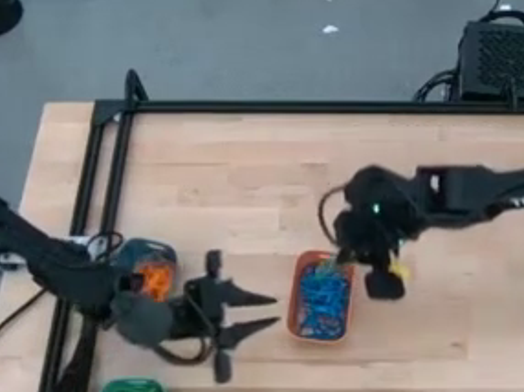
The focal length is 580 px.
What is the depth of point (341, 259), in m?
0.907
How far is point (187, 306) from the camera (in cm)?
77.8
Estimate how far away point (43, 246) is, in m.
0.729
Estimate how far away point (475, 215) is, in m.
0.745
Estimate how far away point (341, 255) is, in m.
0.907
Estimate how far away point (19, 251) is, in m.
0.713
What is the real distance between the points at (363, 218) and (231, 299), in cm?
22.0
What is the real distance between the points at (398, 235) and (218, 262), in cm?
25.6
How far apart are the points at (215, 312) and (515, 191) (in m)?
0.405
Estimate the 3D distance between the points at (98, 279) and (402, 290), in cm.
41.4
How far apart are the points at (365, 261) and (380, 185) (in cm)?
16.3
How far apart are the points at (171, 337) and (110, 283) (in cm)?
10.9
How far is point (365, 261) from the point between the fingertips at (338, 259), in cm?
8.0
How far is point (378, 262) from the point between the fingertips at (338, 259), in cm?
9.5
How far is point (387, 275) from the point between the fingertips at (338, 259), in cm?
12.0
